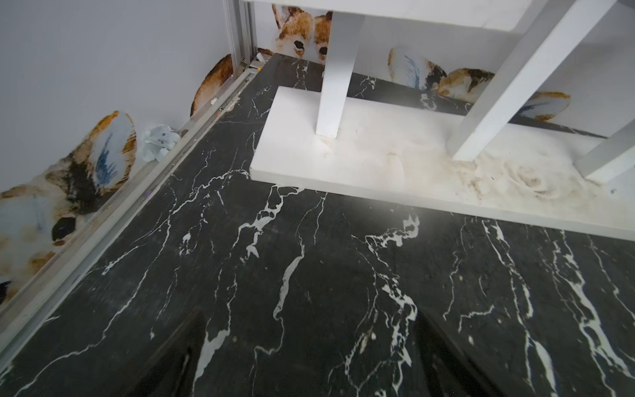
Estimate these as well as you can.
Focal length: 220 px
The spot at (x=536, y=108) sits 0.351 m from the camera.
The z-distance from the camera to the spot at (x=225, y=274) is 0.172 m.
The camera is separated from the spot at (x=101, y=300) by 0.154 m.
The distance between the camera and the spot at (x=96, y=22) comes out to 0.199 m.
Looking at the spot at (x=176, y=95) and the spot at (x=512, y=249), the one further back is the spot at (x=176, y=95).
